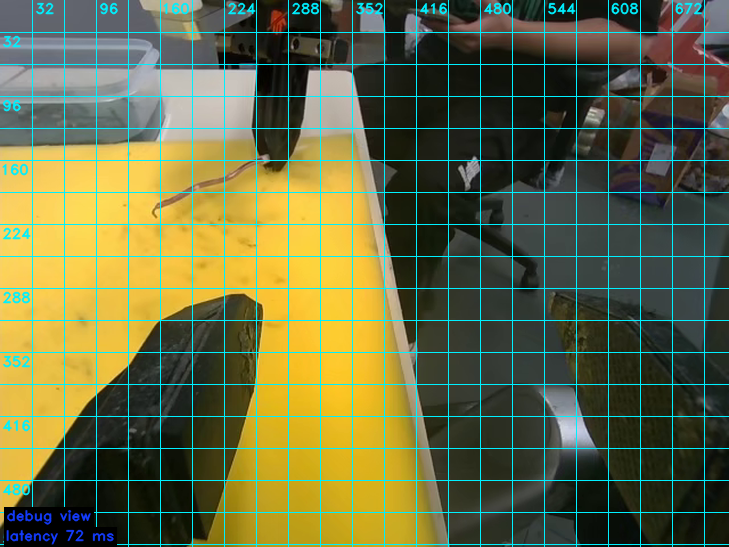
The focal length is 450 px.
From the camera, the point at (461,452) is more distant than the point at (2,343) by 16.1 cm.
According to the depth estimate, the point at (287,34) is 26.3 cm from the camera.
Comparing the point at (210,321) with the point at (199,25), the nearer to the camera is the point at (210,321).
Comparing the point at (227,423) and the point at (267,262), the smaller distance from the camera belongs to the point at (227,423).
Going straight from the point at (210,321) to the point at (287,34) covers 23.9 cm.
